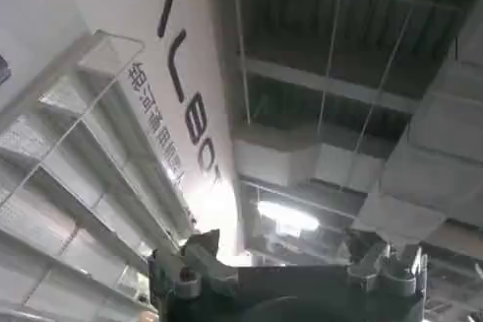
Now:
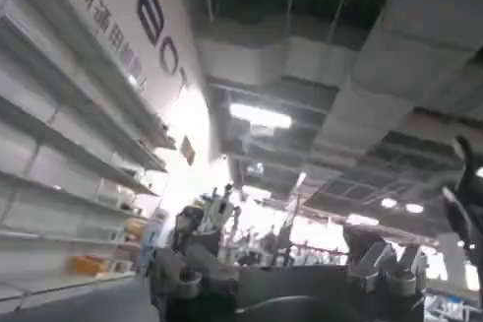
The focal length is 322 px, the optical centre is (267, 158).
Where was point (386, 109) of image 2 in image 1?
[415, 219]
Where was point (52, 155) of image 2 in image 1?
[87, 239]
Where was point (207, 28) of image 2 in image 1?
[243, 131]
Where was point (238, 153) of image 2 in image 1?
[262, 251]
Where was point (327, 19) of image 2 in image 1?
[355, 130]
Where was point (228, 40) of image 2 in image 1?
[262, 144]
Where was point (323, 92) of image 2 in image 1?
[351, 196]
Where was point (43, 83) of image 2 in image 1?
[95, 173]
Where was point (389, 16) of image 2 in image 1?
[413, 132]
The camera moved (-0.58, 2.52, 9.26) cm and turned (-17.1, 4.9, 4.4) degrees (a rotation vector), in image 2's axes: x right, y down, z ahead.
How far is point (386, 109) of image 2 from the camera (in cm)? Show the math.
Match in image 1: (415, 219)
Lens distortion: small
Corrected for the turn = (415, 219) rotated by (17.1, -4.9, -4.4) degrees = (382, 112)
Shift in x = 382 − 386 = -4 px, too small to triangulate
Estimated depth ≈ 427.2 cm
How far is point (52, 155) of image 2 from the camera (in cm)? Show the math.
Match in image 1: (87, 239)
Lens distortion: small
Corrected for the turn = (87, 239) rotated by (17.1, -4.9, -4.4) degrees = (60, 158)
Shift in x = 60 − 52 = 8 px, too small to triangulate
Estimated depth ≈ 224.1 cm
